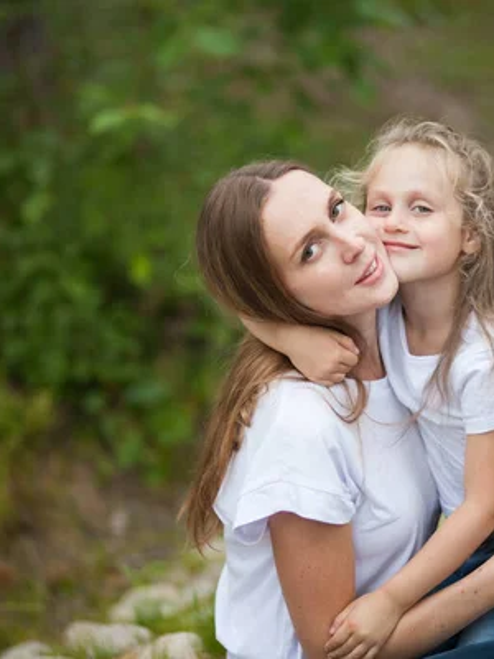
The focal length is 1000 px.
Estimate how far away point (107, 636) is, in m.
3.30
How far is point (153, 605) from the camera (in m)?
3.78
